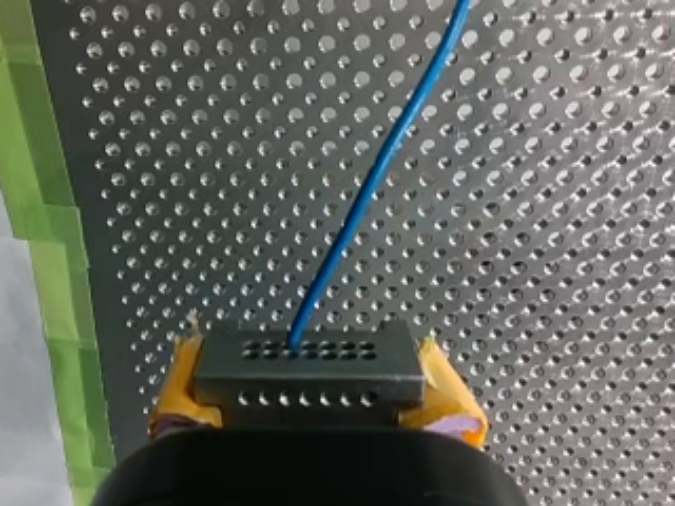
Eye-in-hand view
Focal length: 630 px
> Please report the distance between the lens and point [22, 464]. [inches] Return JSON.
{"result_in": 21.0}
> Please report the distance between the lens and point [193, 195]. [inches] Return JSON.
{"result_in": 16.4}
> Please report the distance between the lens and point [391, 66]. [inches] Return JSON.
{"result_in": 14.6}
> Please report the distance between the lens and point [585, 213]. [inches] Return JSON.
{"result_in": 15.8}
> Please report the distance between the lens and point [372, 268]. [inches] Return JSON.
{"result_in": 16.8}
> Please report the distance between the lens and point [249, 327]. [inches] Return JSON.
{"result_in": 17.8}
